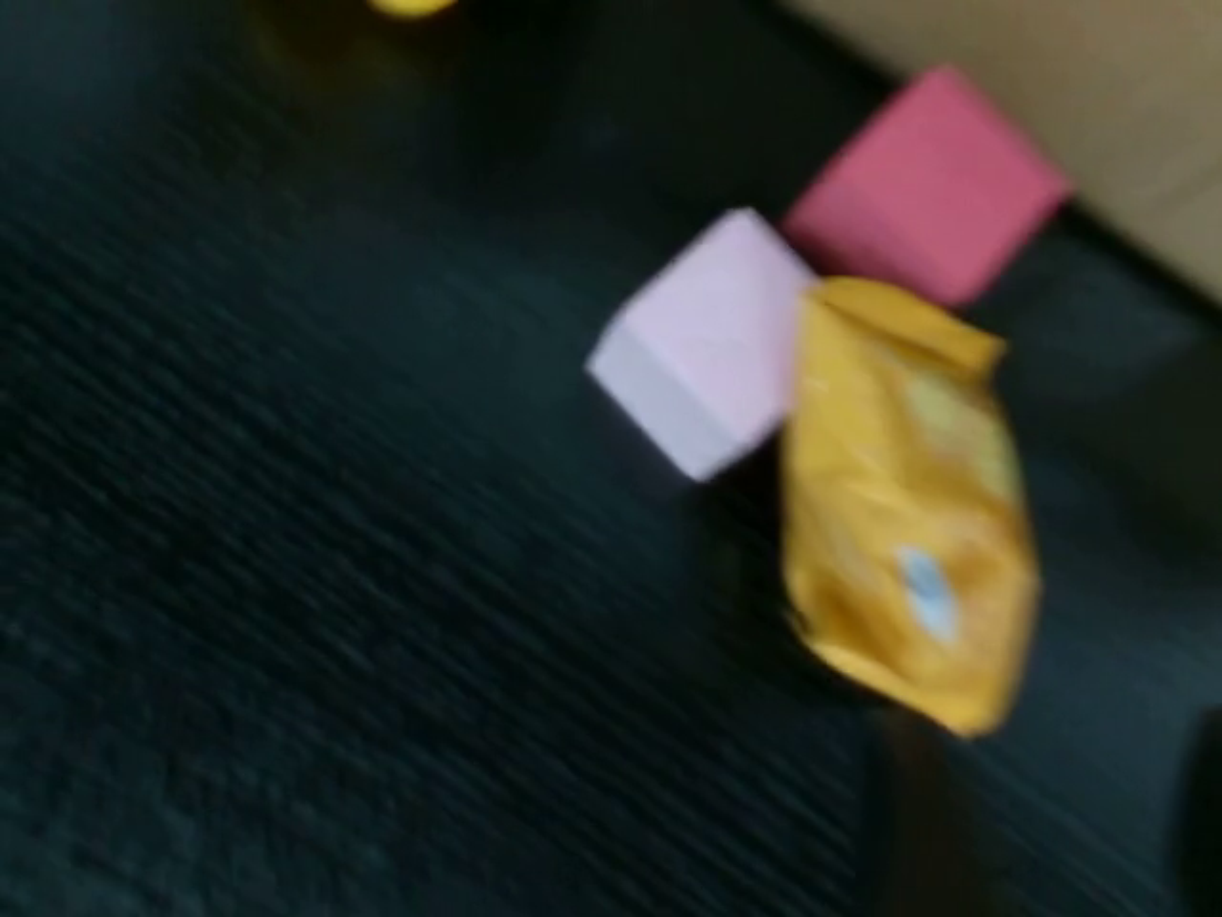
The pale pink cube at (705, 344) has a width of 0.048 meters.
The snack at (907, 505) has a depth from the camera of 0.219 meters.
